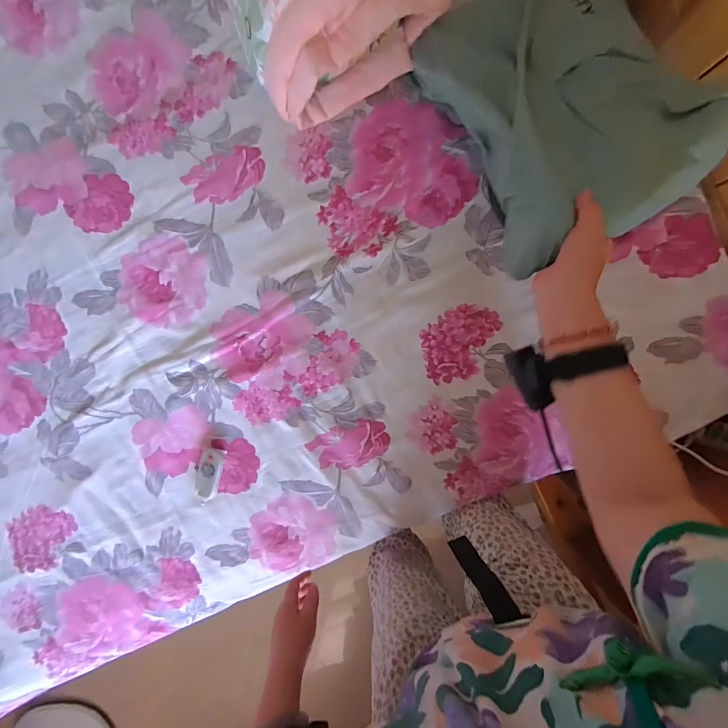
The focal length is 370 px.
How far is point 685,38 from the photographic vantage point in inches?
21.39

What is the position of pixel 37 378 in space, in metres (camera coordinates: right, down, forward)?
(-0.626, 0.027, 0.727)

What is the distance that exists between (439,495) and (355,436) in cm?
20.0

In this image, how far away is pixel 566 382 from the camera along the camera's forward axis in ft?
1.212

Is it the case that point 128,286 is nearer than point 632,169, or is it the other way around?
point 632,169

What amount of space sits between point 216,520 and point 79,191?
67.4 centimetres

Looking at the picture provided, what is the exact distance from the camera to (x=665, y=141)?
41.5cm

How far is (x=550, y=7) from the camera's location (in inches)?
19.41

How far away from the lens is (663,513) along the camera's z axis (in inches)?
11.75

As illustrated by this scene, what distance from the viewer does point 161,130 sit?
0.686 metres

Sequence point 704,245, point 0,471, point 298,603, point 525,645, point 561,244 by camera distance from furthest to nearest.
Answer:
1. point 0,471
2. point 704,245
3. point 298,603
4. point 561,244
5. point 525,645

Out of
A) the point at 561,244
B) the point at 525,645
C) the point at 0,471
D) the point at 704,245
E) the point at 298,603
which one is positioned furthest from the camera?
the point at 0,471

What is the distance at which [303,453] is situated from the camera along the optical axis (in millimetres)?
718

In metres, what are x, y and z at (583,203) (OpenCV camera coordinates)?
(0.232, -0.169, 0.385)

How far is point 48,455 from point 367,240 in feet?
2.450

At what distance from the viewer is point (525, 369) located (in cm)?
39.6

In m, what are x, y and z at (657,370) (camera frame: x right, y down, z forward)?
(0.536, 0.013, 0.663)

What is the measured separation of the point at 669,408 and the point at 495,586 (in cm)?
49.3

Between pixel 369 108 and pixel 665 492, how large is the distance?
0.718 metres

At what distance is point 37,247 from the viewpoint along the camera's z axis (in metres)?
0.705

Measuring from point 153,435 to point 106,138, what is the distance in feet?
1.837

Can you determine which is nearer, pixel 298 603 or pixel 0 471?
pixel 298 603

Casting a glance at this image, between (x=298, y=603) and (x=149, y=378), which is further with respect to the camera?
(x=149, y=378)
